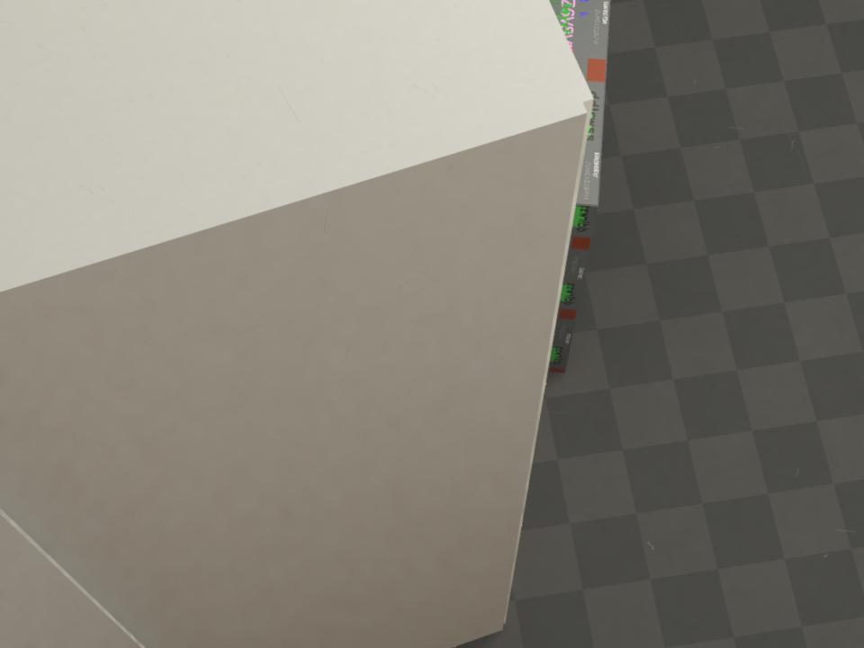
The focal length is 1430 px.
Of pixel (813,558) and pixel (395,138), the more remote from the camera is pixel (813,558).
The depth of pixel (845,221) is 118.1 centimeters.
A string stretched from pixel (845,221) to pixel (395,138) would measure 86.3 centimeters.
From the look of it, pixel (530,319) is 52.0 centimeters from the camera.
